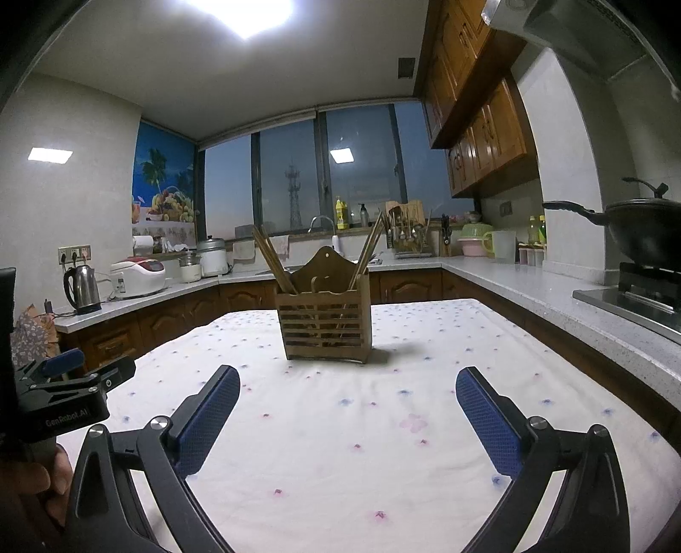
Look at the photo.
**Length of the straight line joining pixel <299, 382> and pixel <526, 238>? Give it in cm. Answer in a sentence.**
The segment joining pixel <299, 382> and pixel <526, 238> has a length of 151.2 cm.

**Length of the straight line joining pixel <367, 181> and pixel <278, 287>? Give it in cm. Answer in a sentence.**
The segment joining pixel <367, 181> and pixel <278, 287> has a length of 193.2 cm.

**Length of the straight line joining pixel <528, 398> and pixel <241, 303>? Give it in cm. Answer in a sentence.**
The segment joining pixel <528, 398> and pixel <241, 303> has a length of 167.3 cm.

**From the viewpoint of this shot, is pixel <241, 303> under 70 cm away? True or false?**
False

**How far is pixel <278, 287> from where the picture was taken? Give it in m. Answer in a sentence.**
The range from the camera to pixel <278, 287> is 0.430 m.

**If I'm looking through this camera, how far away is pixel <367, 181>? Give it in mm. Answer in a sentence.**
The camera sees pixel <367, 181> at a depth of 2096 mm.

